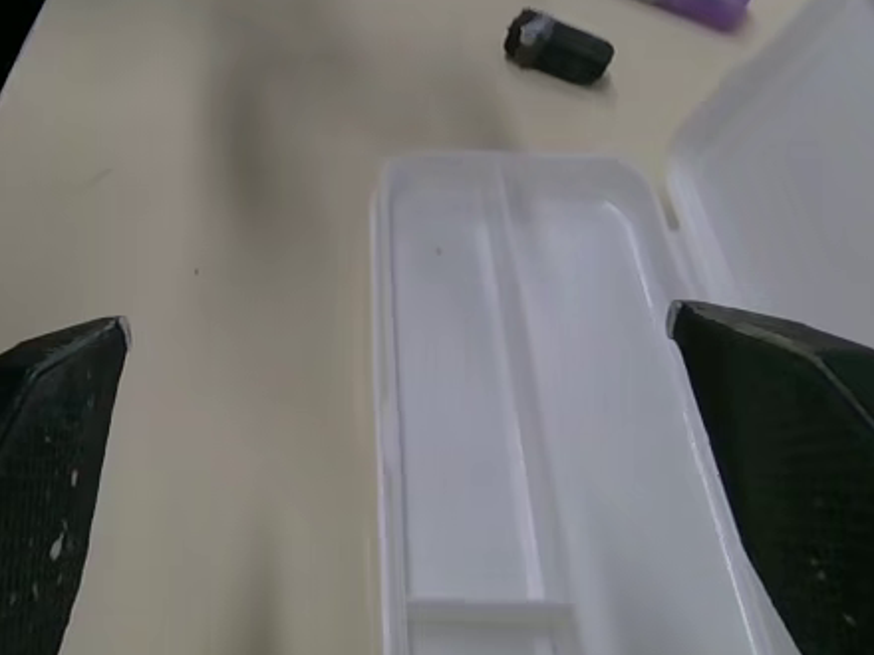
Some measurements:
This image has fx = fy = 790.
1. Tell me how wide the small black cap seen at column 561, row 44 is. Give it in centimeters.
1.8 cm
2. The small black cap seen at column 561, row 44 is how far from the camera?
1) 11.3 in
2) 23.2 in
1
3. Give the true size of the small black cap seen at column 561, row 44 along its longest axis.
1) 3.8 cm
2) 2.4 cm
1
